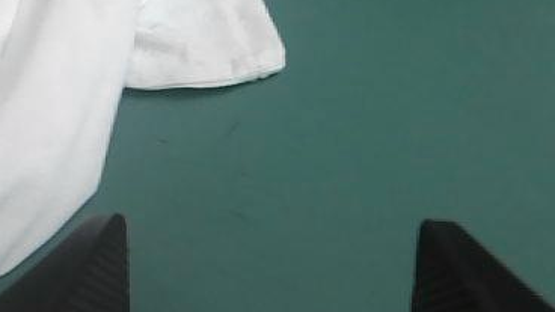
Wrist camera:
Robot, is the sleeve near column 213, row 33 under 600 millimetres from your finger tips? Yes.
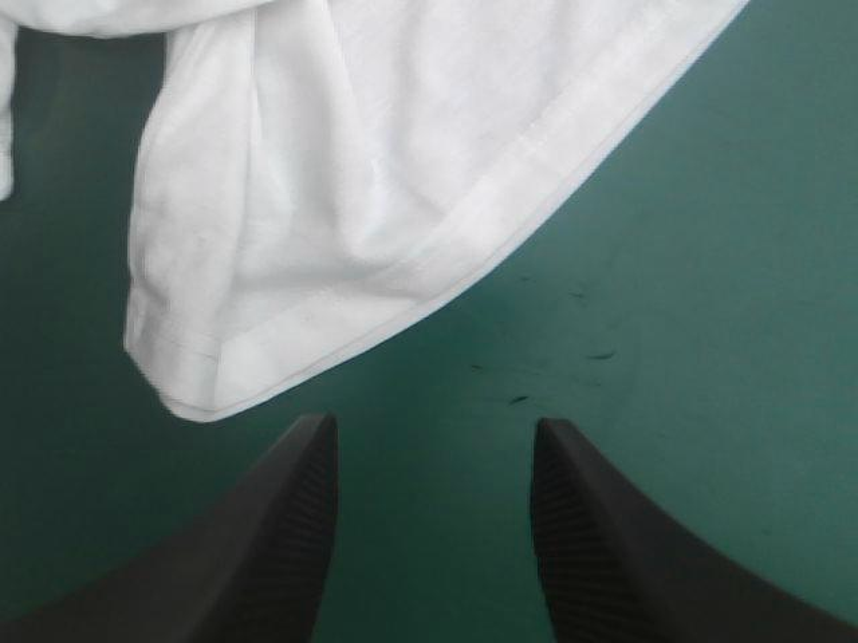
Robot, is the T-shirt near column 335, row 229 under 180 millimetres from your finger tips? Yes.
